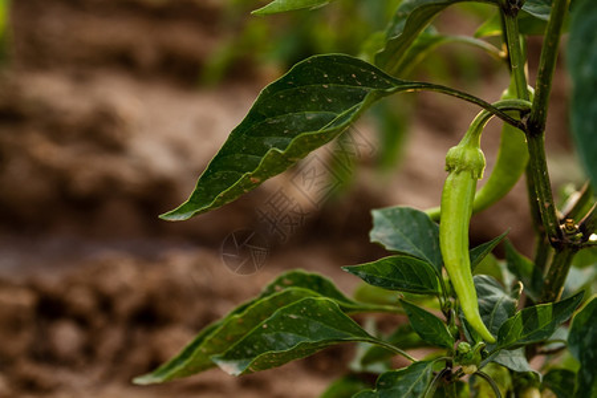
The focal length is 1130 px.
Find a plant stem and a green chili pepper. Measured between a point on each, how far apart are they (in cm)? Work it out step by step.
Plant stem: at (470, 100), depth ≈ 59.3 cm
Green chili pepper: at (461, 214), depth ≈ 58.0 cm
Gap across the image ≈ 6.0 cm
Depth gap = 59.3 − 58.0 = 1.3 cm
Distance = √(gap across the image² + depth gap²) = √(6.0² + 1.3²) = 6.1 cm
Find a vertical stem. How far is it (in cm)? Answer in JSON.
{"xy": [543, 187], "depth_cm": 58.6}
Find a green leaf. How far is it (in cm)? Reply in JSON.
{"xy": [289, 126], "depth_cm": 57.8}
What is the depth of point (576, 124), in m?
0.466
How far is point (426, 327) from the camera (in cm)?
61.0
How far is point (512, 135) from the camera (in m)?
0.660
